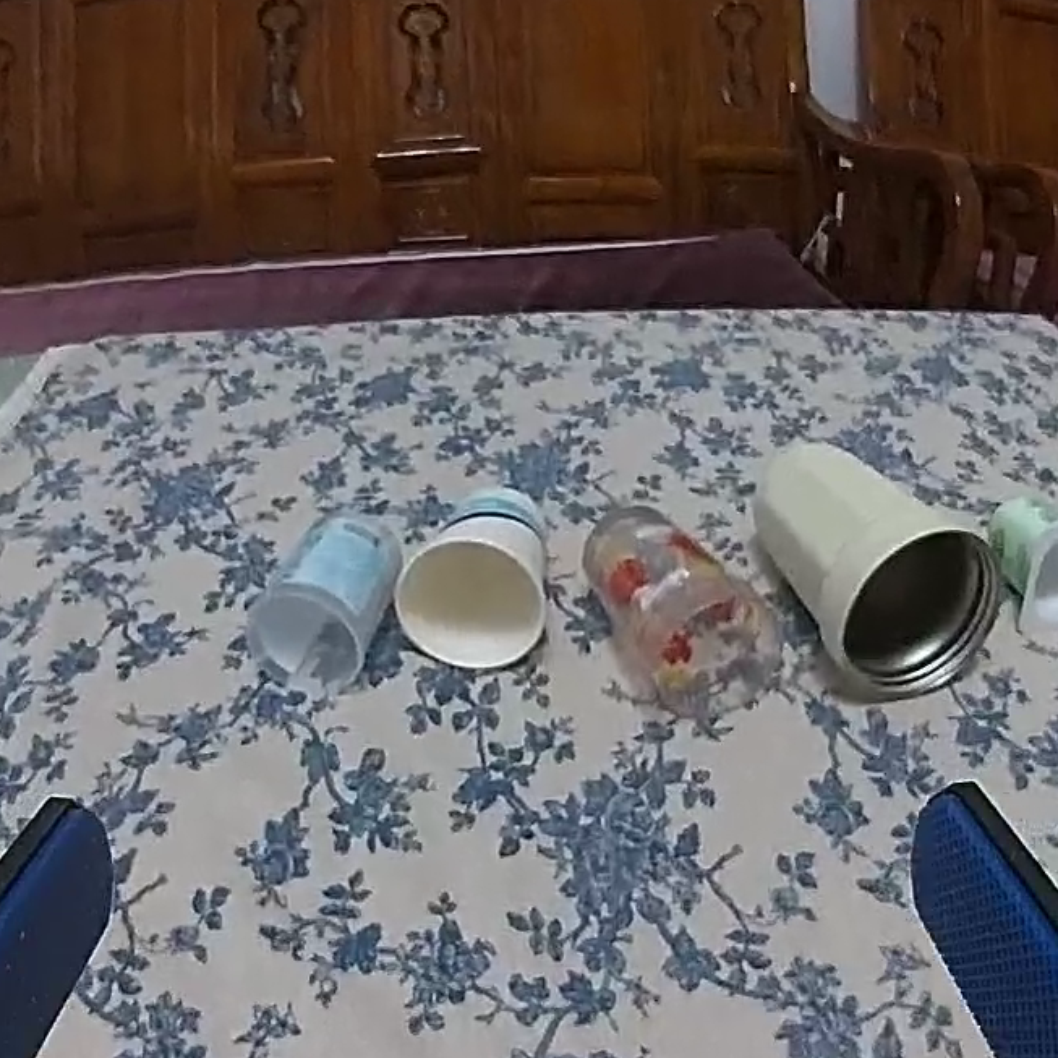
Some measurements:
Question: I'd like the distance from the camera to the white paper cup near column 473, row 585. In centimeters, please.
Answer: Its depth is about 46.8 cm.

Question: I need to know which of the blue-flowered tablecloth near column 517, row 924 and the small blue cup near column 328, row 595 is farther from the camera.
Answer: I'd go with the small blue cup.

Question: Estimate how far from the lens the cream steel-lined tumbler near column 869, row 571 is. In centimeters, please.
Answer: The camera is 41.7 cm from the cream steel-lined tumbler near column 869, row 571.

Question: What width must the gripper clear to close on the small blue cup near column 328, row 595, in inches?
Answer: Best guess: 2.2 in.

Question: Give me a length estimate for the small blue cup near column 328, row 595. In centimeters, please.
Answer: It comes to about 8.8 cm.

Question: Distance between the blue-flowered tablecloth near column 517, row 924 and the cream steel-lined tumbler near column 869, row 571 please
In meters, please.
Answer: ~0.211 m

